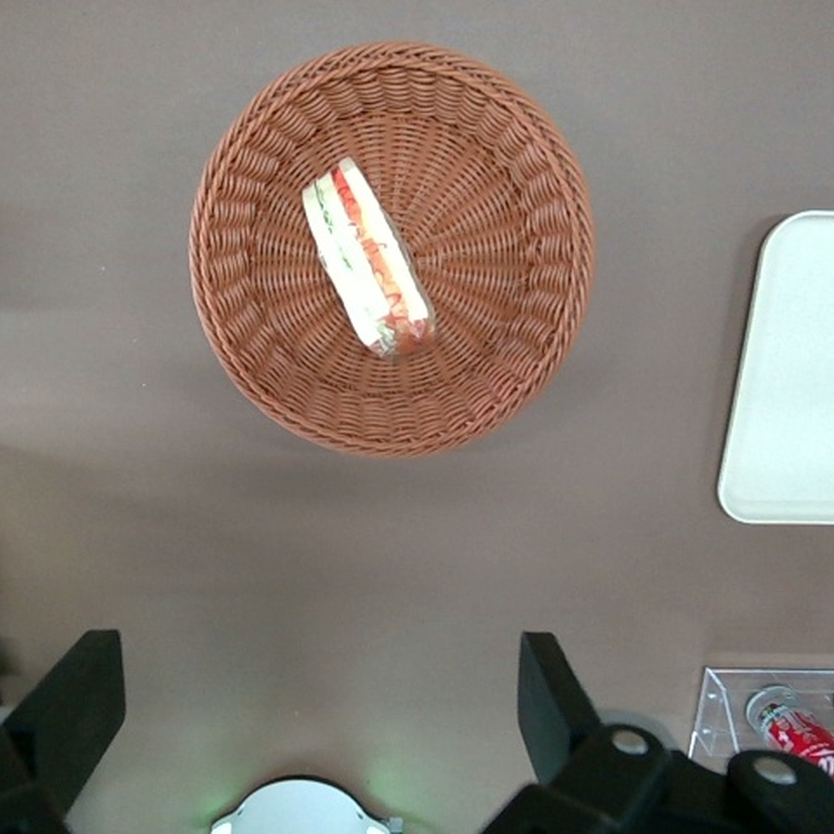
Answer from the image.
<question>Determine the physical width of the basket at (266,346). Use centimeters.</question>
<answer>29.1 cm</answer>
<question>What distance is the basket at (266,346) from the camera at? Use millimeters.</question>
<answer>539 mm</answer>
